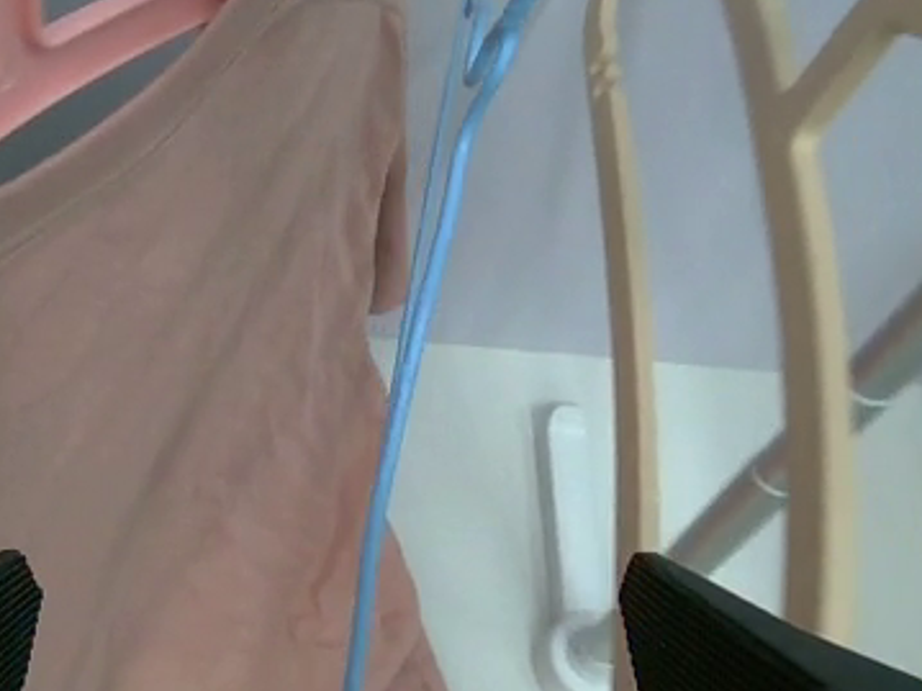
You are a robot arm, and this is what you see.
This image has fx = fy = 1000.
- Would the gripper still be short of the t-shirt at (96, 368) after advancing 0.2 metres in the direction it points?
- no
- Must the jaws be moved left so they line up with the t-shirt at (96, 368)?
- yes
